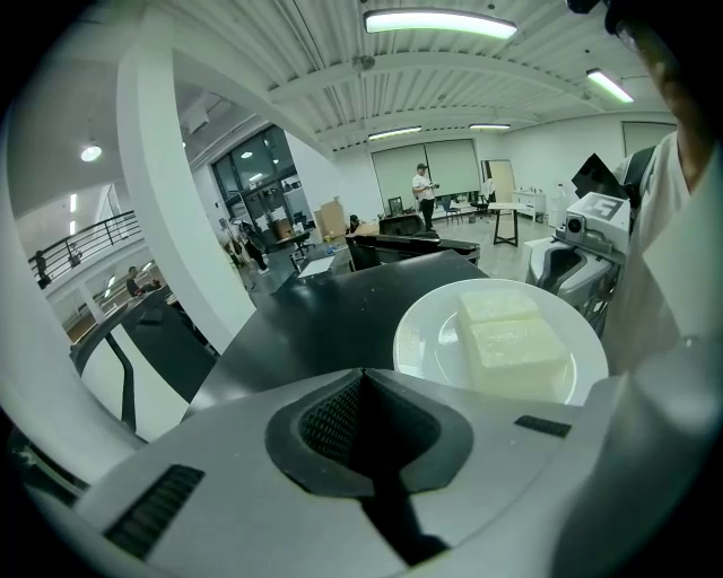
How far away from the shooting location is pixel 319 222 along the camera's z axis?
6.13 meters

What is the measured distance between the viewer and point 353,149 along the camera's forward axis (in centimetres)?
521.6

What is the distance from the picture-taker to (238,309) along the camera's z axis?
0.75 metres

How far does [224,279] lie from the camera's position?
0.70 m

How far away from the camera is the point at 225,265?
2.345 feet

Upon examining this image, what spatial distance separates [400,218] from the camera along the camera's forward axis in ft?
3.89

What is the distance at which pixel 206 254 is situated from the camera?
0.63 metres

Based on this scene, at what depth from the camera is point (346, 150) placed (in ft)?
17.10
